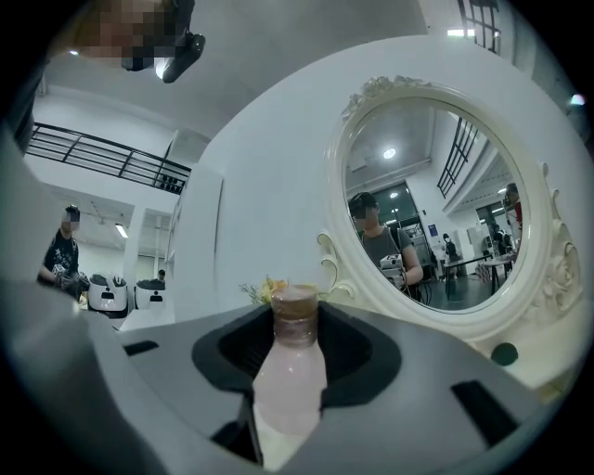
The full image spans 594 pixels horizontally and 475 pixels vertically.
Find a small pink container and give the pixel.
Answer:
(291, 385)

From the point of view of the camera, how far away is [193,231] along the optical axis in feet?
2.481

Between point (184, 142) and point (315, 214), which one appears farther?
point (184, 142)

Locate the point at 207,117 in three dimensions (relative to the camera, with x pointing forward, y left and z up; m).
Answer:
(2.955, 2.628, 3.495)

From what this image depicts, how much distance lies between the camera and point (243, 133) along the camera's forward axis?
101.7 cm

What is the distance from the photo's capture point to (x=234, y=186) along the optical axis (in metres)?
0.835

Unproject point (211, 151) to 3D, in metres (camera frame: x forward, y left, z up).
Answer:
(1.873, 1.397, 1.379)

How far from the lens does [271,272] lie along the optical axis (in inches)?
18.90

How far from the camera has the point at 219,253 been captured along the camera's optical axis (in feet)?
2.596

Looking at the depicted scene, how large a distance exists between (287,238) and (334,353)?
39.2cm

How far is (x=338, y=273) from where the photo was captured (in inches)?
11.66

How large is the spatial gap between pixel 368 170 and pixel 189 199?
39.14 inches

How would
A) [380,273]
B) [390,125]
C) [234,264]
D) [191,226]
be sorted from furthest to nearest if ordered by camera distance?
[191,226], [234,264], [390,125], [380,273]

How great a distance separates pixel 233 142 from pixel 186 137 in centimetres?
335.5

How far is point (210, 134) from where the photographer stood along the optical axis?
9.584 feet

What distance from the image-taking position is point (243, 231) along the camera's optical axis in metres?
0.647

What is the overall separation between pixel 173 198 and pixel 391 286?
3.829m

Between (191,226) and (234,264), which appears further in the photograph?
(191,226)

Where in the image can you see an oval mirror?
(436, 222)
